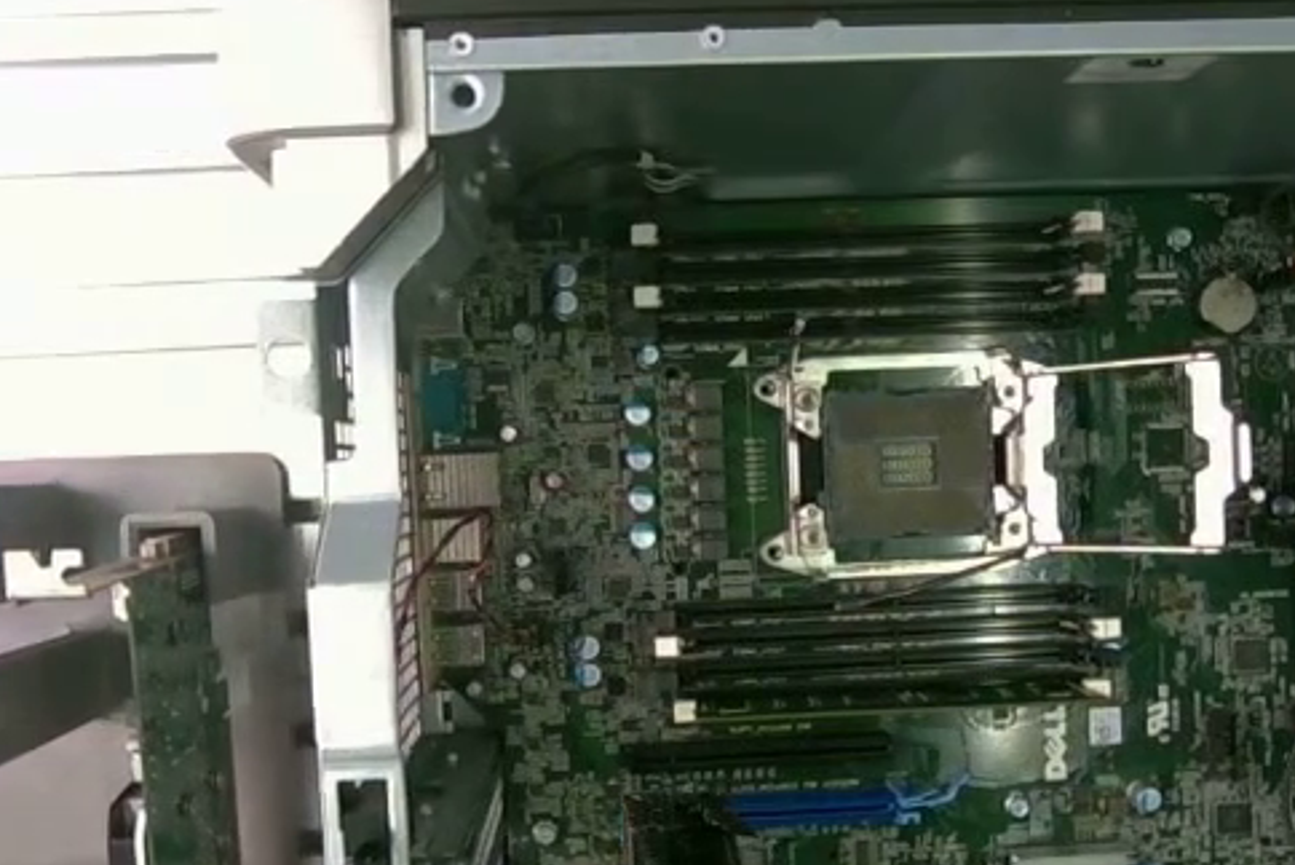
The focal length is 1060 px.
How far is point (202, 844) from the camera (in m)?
0.327
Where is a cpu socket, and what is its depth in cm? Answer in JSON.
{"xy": [916, 472], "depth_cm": 36.0}
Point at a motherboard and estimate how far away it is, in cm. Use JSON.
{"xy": [862, 534], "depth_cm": 36.0}
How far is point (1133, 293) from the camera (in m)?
0.363
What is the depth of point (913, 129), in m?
0.279
